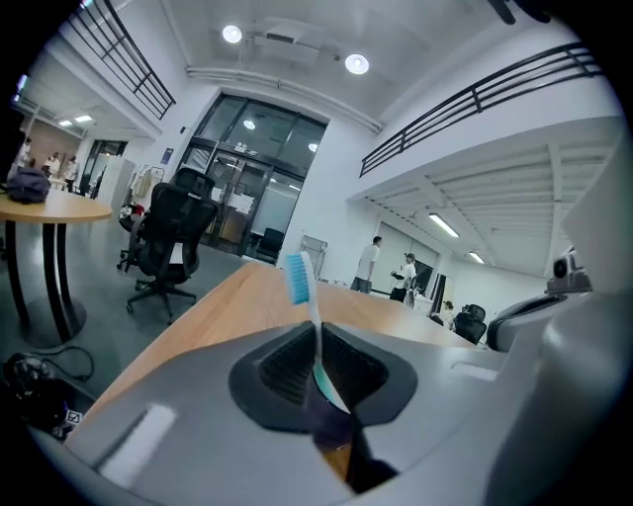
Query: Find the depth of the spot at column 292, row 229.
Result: 3582 mm
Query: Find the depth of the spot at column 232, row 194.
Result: 3438 mm
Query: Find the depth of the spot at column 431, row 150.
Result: 1367 mm
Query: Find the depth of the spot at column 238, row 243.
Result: 3639 mm
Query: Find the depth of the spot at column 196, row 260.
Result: 1082 mm
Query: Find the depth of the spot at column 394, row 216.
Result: 4213 mm
